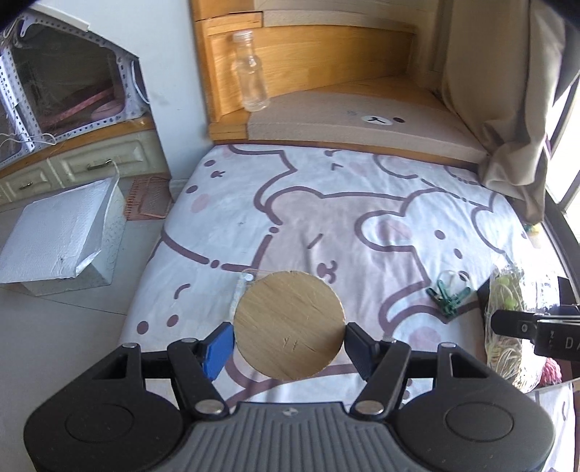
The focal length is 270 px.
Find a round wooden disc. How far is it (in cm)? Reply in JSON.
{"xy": [288, 325], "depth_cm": 14.9}
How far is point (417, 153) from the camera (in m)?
0.509
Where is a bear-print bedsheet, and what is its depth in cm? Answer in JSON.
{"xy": [363, 203], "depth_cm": 43.1}
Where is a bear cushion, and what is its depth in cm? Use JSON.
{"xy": [363, 119], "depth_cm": 49.9}
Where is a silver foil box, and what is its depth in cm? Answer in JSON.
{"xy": [62, 239], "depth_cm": 44.2}
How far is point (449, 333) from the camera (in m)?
0.298
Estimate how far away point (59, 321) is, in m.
0.479
